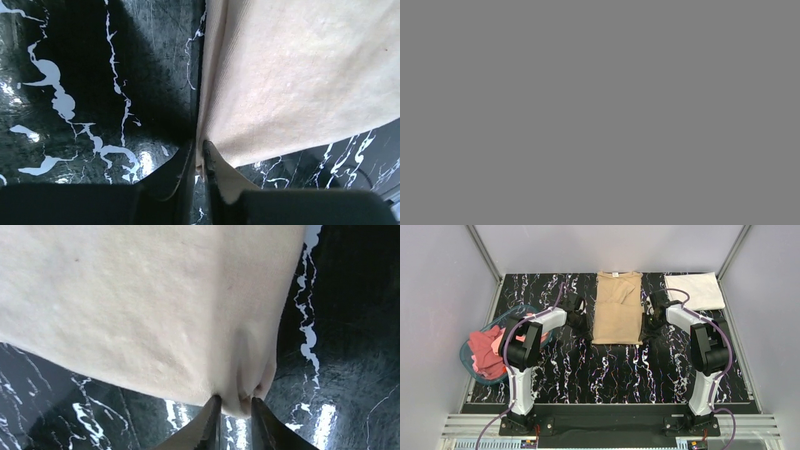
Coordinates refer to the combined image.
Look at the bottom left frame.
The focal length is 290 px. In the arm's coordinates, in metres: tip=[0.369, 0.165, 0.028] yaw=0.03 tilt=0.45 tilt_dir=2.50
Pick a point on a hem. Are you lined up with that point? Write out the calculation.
Hem: pixel (163, 393)
Spot straight below the gripper: (236, 400)
Offset right in the picture ≈ -0.045 m
Offset up in the picture ≈ -0.007 m, after correcting for the viewing angle (in raw pixels, the point is above the landing spot)
Picture right, in the arm's axes = (cos(yaw), sin(yaw)) = (cos(0.03), sin(0.03)) = (1.000, 0.030)
Picture up, in the arm's axes = (-sin(yaw), cos(yaw)) = (-0.030, 1.000)
Move = offset right · picture right + offset up · picture up = -0.045 · (1.000, 0.030) + (-0.007) · (-0.030, 1.000) = (-0.045, -0.008) m
Target = tip + move = (0.369, 0.165) + (-0.045, -0.008) = (0.324, 0.157) m
Length of the move = √((-0.045)² + (-0.008)²) = 0.046 m
Lined up (within 0.02 m)? 0.046 ≥ 0.02, so no
